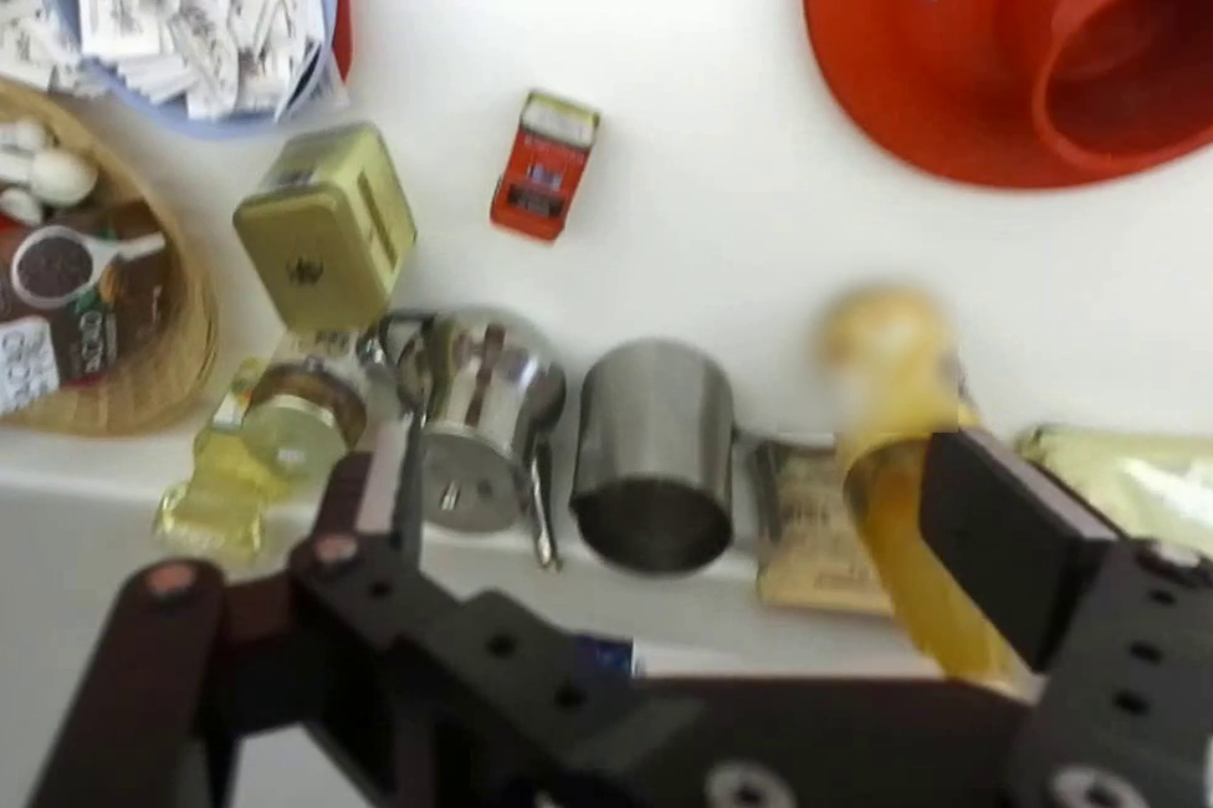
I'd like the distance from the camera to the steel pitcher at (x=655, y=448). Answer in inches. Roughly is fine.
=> 21
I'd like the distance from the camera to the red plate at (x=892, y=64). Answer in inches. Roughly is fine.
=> 18
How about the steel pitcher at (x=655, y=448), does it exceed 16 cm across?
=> no
